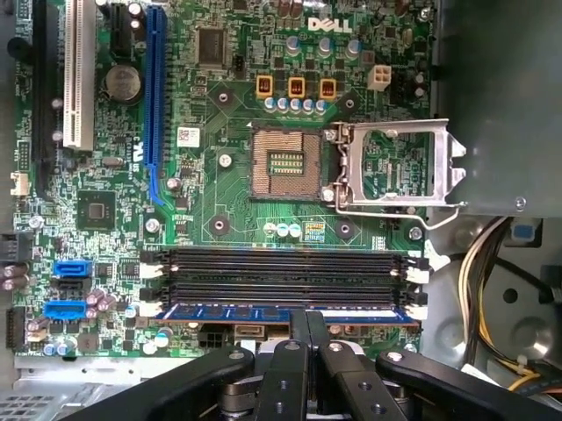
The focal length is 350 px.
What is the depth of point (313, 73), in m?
0.204
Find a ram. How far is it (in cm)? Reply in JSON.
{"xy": [220, 310], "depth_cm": 19.0}
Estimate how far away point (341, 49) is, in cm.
20.5
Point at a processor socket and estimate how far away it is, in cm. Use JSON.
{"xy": [285, 167], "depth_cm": 20.5}
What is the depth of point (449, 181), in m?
0.184
